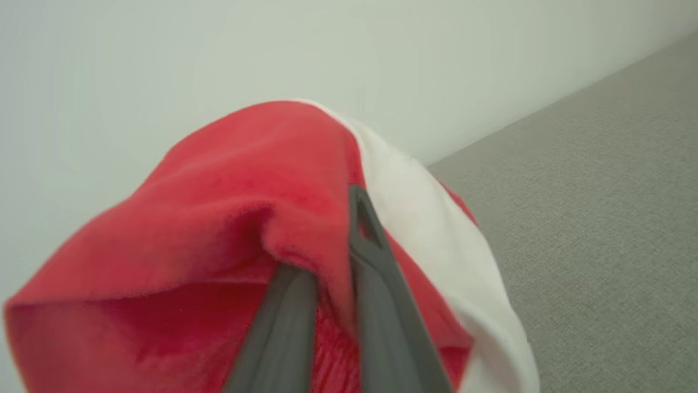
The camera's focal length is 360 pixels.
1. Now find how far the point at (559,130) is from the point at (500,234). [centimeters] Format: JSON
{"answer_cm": 23.2}
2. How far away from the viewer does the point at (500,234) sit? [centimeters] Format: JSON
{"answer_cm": 38.7}
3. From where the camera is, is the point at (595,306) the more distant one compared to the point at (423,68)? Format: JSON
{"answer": false}
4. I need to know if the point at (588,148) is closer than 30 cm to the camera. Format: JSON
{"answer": false}
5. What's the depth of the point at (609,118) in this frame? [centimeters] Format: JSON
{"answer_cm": 49.8}
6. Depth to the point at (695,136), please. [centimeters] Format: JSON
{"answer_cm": 41.2}
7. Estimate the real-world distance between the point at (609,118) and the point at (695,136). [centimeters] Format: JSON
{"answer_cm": 10.1}
